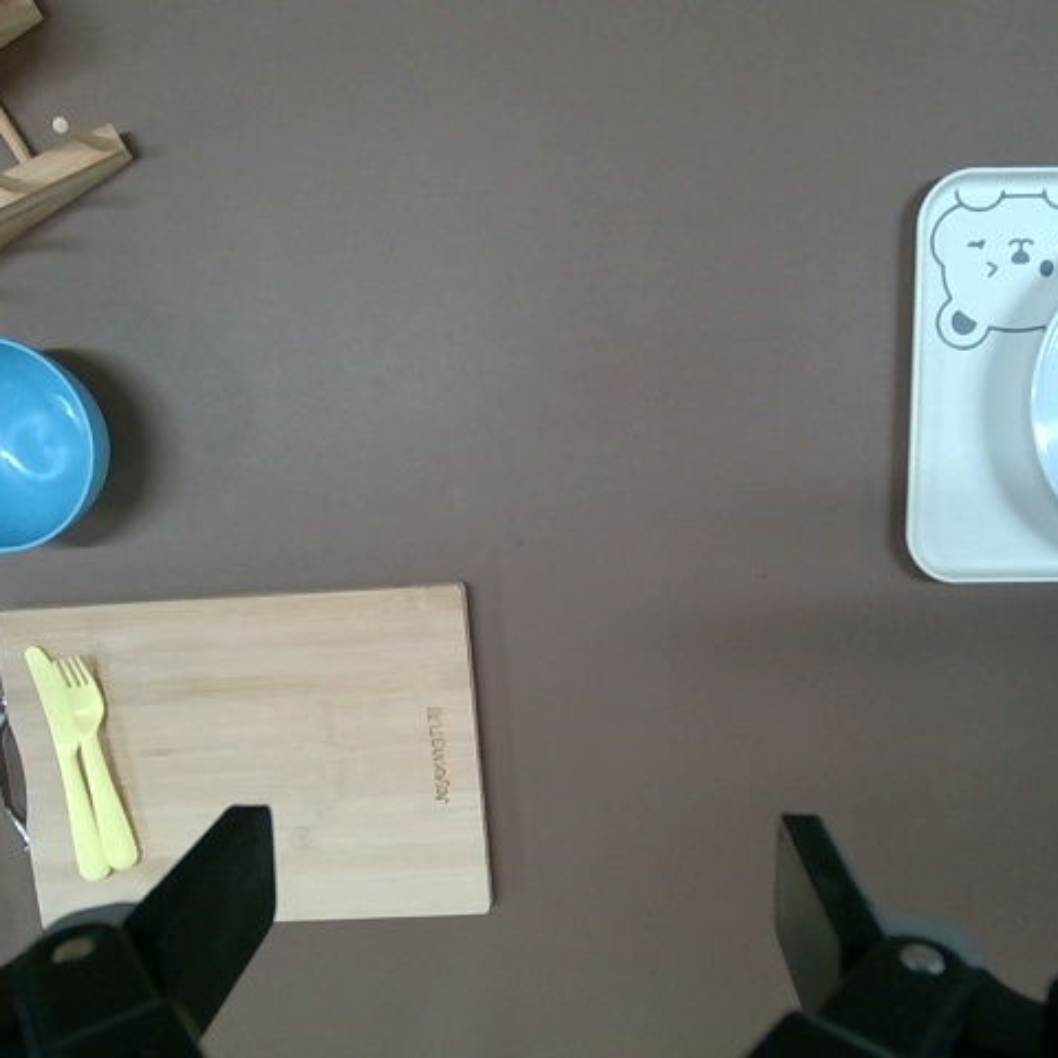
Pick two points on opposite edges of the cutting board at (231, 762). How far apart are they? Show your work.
Actual size ≈ 32.5 cm
Edge pixels: (24, 774), (478, 748)
Size in pixels = √((478 - 24)² + (774 - 748)²) = 455 px
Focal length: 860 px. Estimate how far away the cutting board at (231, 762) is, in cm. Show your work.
Distance = focal length · actual size / size in pixels = 860 · 32.5 / 455 = 61.4 cm
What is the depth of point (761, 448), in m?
0.571
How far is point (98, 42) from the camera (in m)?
0.548
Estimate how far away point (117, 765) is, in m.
0.598
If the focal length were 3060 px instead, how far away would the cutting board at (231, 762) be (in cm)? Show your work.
Distance = focal length · actual size / size in pixels = 3060 · 32.5 / 455 = 218.6 cm
